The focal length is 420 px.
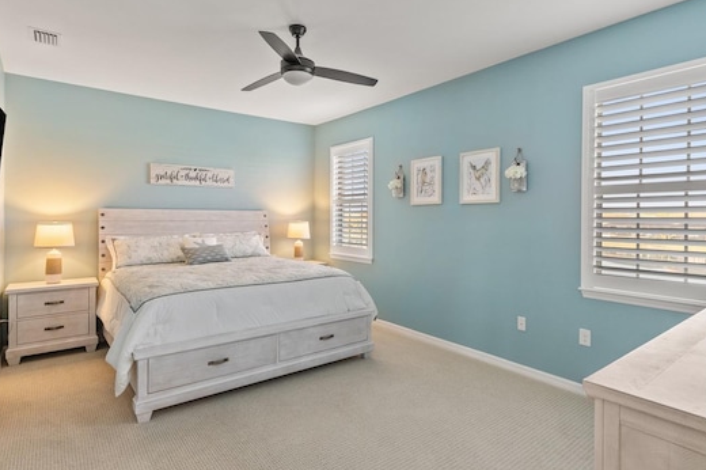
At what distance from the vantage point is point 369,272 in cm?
518

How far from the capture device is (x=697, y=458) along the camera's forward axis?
85cm

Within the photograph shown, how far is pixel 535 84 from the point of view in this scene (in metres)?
3.34

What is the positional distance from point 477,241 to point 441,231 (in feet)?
1.47

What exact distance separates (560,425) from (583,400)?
51cm

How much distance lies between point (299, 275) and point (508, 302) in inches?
71.8

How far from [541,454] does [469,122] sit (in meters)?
2.76

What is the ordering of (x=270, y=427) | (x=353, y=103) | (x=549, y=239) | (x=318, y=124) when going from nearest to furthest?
(x=270, y=427) → (x=549, y=239) → (x=353, y=103) → (x=318, y=124)

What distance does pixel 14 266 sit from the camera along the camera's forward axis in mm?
4146

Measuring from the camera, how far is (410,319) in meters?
4.62

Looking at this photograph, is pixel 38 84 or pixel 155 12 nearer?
pixel 155 12

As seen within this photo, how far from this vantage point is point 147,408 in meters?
2.73

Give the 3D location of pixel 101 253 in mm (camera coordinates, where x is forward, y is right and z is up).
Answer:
(4462, -2679, -188)

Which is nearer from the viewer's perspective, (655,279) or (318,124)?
(655,279)

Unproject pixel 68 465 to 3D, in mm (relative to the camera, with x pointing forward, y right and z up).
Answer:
(2264, -1501, -1210)

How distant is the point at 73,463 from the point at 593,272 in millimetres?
3453

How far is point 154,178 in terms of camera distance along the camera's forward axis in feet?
15.8

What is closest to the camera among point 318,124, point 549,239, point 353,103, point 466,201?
point 549,239

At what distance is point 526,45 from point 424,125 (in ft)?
4.46

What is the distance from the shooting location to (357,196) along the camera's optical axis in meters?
5.38

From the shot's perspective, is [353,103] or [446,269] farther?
[353,103]

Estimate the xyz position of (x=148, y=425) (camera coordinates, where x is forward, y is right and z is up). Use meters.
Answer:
(2.68, -1.29, -1.20)

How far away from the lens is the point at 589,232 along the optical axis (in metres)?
3.02
